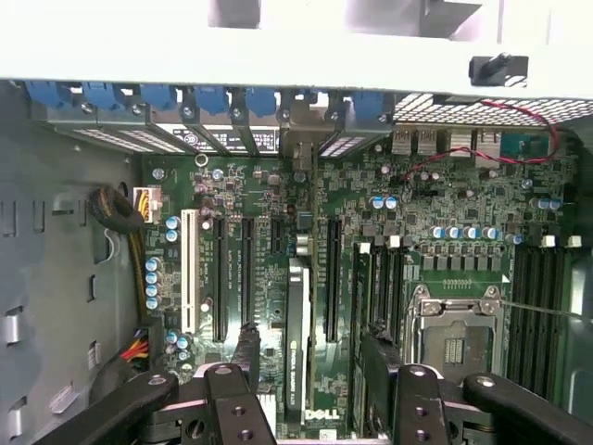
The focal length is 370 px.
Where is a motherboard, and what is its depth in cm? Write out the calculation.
Position in the image: (328, 254)
Opposite edges: (146, 305), (563, 268)
Span in the image = √((563 - 146)² + (305 - 268)²) = 419 px
Physical span ≈ 30.9 cm
Distance = focal length · physical span / span in the image = 370 · 30.9 / 419 = 27.3 cm
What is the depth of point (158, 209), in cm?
25.2
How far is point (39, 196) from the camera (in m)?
0.157
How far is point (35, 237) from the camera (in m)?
0.156
